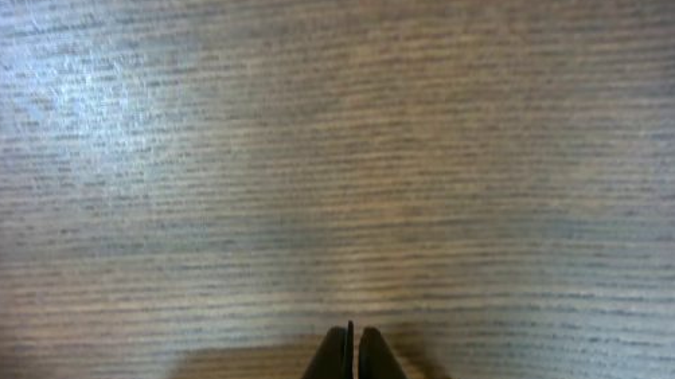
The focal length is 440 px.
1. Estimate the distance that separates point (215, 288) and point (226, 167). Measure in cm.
3.2 centimetres
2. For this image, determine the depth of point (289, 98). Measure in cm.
10.0 centimetres
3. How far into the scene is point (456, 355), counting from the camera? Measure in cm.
11.0 centimetres
